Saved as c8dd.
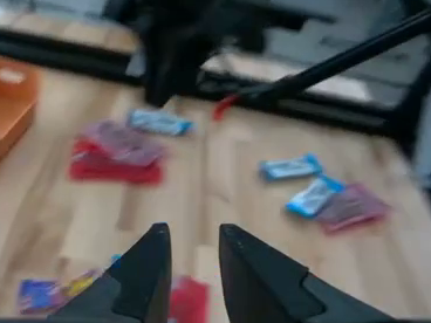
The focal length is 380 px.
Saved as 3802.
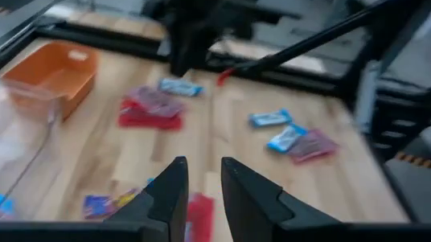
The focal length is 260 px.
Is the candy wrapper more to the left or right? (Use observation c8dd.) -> Right.
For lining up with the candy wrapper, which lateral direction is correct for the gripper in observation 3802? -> Right.
